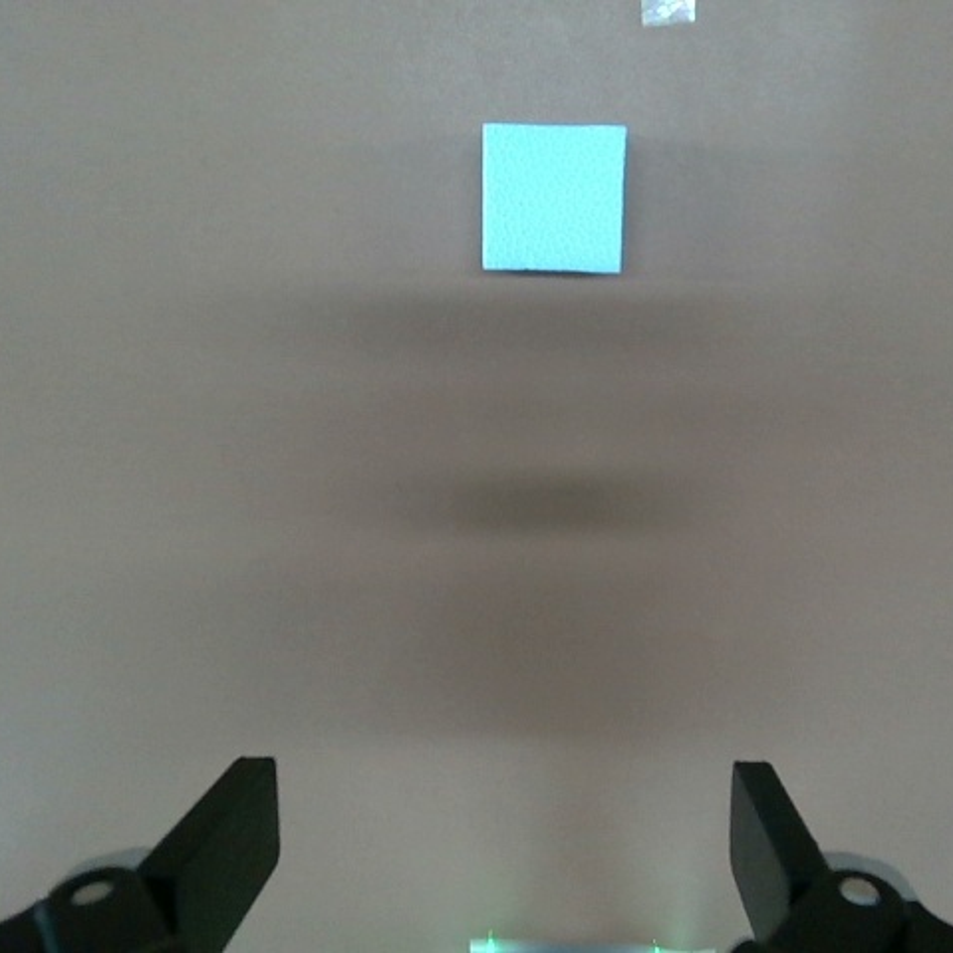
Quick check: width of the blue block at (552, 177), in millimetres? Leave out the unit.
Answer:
60
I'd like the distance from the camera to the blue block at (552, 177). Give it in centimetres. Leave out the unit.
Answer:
33.0
